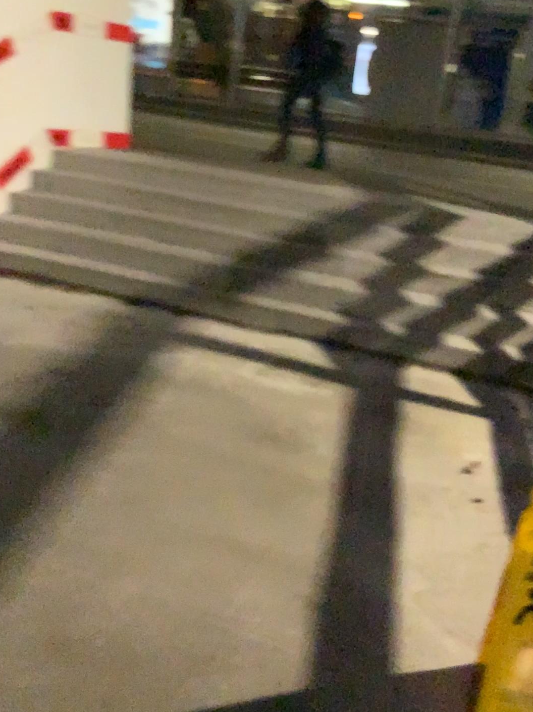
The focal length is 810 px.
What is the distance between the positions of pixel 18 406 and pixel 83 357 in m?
0.85

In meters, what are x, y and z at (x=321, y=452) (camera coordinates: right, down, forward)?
(0.25, 0.43, 3.65)

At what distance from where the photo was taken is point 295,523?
9.71 ft

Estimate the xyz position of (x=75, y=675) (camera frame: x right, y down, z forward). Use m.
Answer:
(-0.48, 0.80, 2.04)

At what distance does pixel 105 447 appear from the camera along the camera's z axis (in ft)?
11.1

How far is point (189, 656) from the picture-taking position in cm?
215

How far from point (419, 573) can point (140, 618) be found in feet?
3.18

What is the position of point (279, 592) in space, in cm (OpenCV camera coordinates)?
(4, 73, 251)

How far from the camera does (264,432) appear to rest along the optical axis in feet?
12.4

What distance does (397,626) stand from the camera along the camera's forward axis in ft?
7.88

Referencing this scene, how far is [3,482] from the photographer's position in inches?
118

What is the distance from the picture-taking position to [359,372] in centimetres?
490

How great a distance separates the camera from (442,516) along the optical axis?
314 cm

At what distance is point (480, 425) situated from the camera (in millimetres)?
4181
